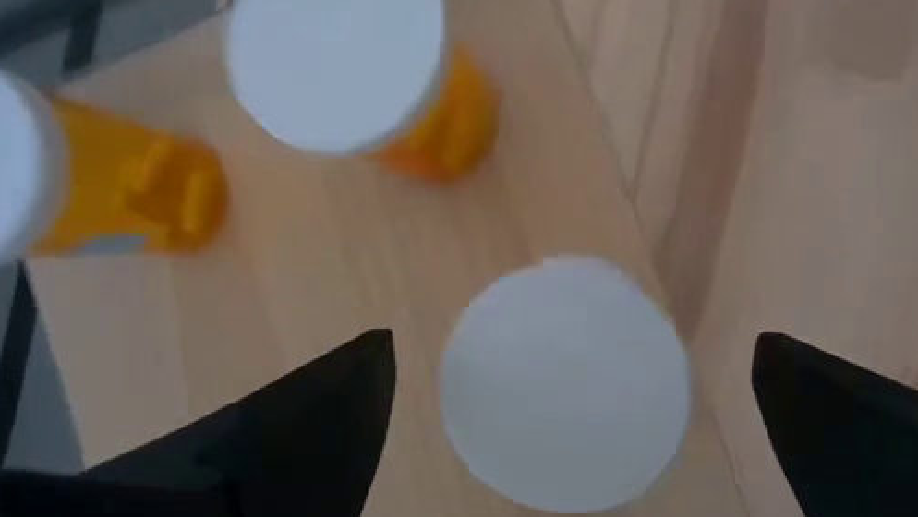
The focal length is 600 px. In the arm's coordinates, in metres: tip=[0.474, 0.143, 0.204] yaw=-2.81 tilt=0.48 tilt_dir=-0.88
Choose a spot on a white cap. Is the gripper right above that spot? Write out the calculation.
White cap: pixel (337, 21)
Spot straight below the gripper: (587, 364)
Offset right in the image ≈ -0.046 m
Offset up in the image ≈ 0.064 m
Image right, in the arm's axes = (cos(yaw), sin(yaw)) = (cos(-2.81), sin(-2.81)) = (-0.946, -0.326)
Image up, in the arm's axes = (-sin(yaw), cos(yaw)) = (0.326, -0.946)
Move = offset right × image right + offset up × image up = -0.046 × (-0.946, -0.326) + 0.064 × (0.326, -0.946) = (0.064, -0.046) m
Target = tip + move = (0.474, 0.143) + (0.064, -0.046) = (0.538, 0.097) m
Length of the move = √(0.064² + (-0.046)²) = 0.079 m
Lined up (within 0.02 m)? 0.079 ≥ 0.02, so no
